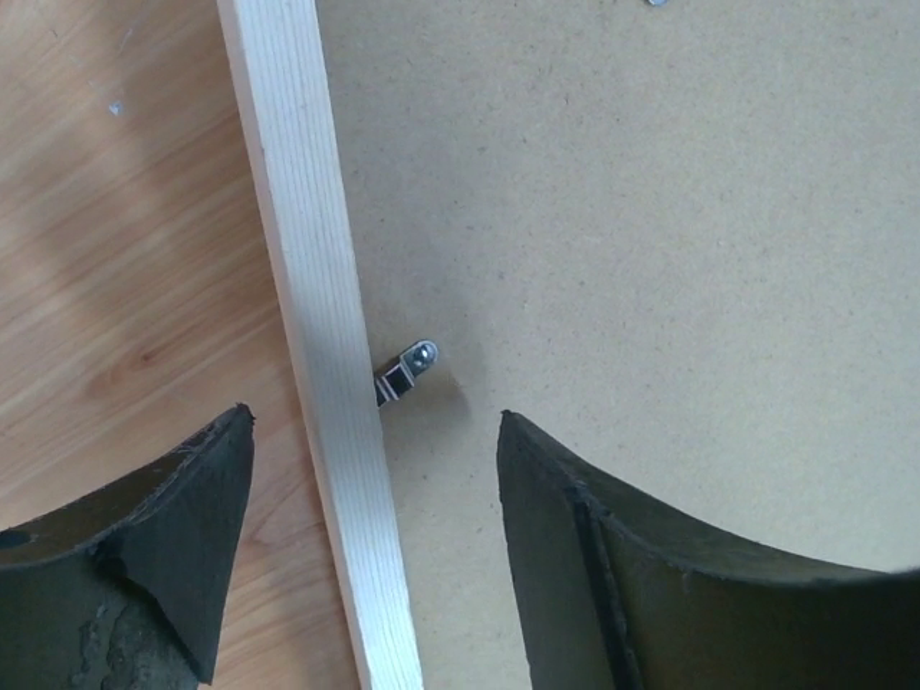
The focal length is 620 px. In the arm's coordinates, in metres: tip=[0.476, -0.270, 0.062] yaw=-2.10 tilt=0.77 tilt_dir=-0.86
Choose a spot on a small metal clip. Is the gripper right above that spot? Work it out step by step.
Small metal clip: pixel (411, 362)
Where the gripper would land: (331, 383)
Gap right in the picture ≈ 0.023 m
Gap up in the picture ≈ 0.008 m
Picture right, in the arm's axes = (cos(yaw), sin(yaw)) = (cos(-2.10), sin(-2.10)) = (-0.505, -0.863)
Picture up, in the arm's axes = (-sin(yaw), cos(yaw)) = (0.863, -0.505)
Move = gap right × picture right + gap up × picture up = 0.023 × (-0.505, -0.863) + 0.008 × (0.863, -0.505) = (-0.005, -0.024) m
Goal = tip + move = (0.476, -0.270) + (-0.005, -0.024) = (0.471, -0.294) m
Distance to move = √((-0.005)² + (-0.024)²) = 0.025 m
Lined up (within 0.02 m)? 0.025 ≥ 0.02, so no
